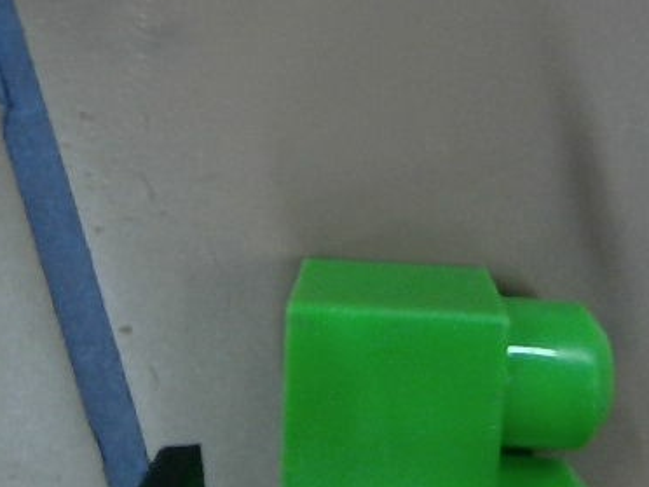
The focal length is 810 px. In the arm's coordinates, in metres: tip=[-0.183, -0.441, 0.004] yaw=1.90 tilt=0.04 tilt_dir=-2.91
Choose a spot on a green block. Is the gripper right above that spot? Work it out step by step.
Green block: at (424, 372)
Spot straight below the gripper: (447, 459)
Error right in the image ≈ -0.005 m
Error up in the image ≈ 0.025 m
Image right, in the arm's axes = (cos(yaw), sin(yaw)) = (cos(1.90), sin(1.90)) = (-0.323, 0.946)
Image up, in the arm's axes = (-sin(yaw), cos(yaw)) = (-0.946, -0.323)
Move = error right * image right + error up * image up = -0.005 * (-0.323, 0.946) + 0.025 * (-0.946, -0.323) = (-0.022, -0.013) m
New position = tip + move = (-0.183, -0.441) + (-0.022, -0.013) = (-0.205, -0.454) m
Length of the move = sqrt((-0.022)^2 + (-0.013)^2) = 0.026 m
Lined up (within 0.02 m)? 0.026 >= 0.02, so no
